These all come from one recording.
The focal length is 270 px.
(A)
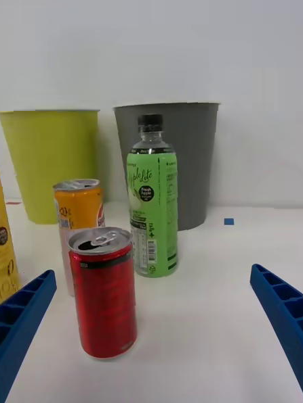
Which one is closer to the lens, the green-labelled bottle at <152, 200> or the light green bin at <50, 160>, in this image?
the green-labelled bottle
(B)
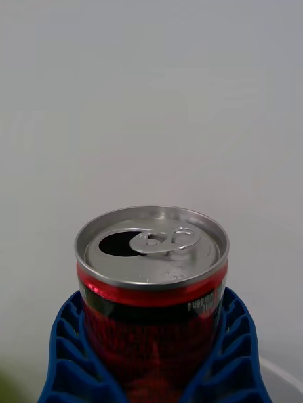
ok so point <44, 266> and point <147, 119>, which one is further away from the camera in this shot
point <44, 266>
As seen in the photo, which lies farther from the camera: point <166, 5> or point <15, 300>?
point <15, 300>
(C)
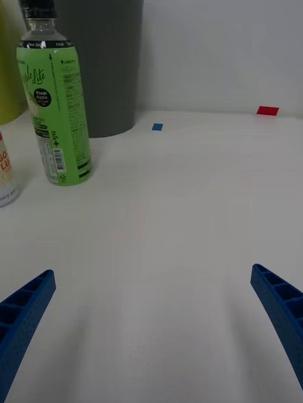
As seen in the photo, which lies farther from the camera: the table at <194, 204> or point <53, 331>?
the table at <194, 204>
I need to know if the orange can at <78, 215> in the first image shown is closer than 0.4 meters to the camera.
yes
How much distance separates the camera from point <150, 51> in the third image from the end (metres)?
0.567 meters
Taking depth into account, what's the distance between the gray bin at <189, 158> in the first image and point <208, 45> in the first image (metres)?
0.268 meters
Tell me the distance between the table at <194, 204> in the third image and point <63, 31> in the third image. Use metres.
0.305 meters
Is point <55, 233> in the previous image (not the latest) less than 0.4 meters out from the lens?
yes
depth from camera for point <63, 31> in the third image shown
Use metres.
0.369 meters
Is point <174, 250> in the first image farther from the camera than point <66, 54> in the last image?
yes
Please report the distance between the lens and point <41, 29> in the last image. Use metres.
0.262 meters
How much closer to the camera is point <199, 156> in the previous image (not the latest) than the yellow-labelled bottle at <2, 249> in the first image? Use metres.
0.127 meters
